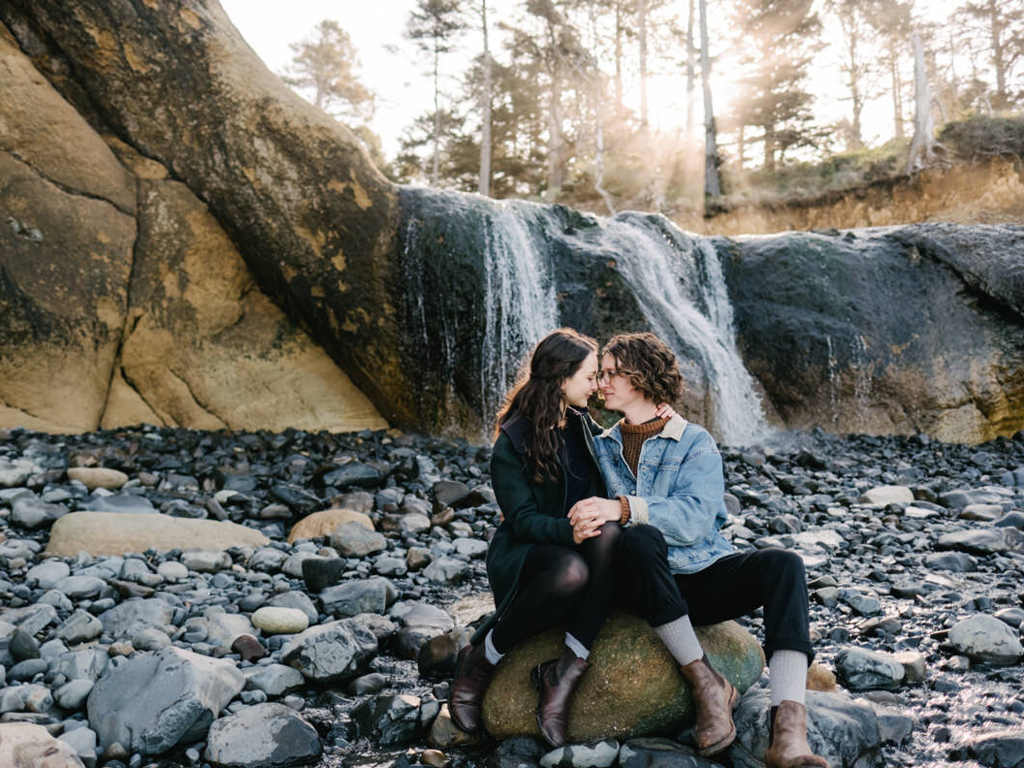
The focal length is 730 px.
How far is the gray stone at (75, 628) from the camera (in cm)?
396.3
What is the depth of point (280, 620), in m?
4.297
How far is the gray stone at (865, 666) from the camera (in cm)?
352.5
